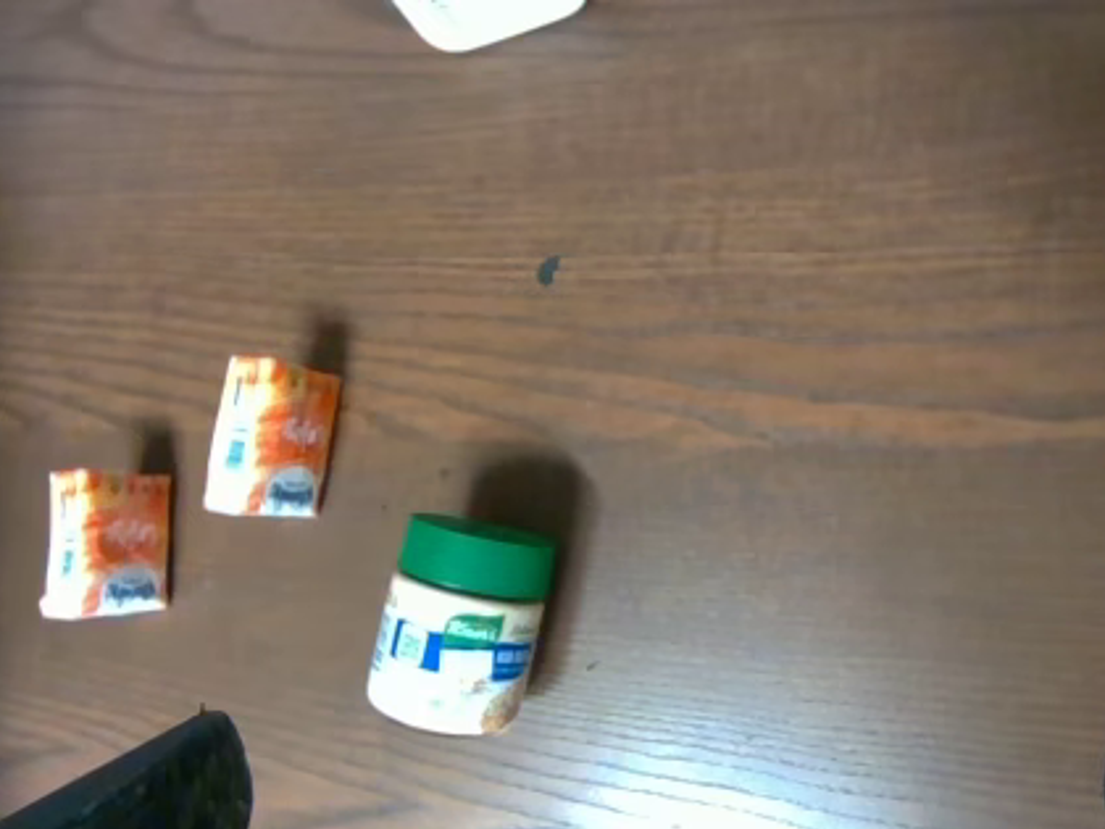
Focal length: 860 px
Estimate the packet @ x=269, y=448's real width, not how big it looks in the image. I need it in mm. Around 53 mm across.
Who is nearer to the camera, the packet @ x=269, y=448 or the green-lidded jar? The closer one is the green-lidded jar.
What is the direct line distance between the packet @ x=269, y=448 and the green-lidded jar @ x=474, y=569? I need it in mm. About 132 mm.
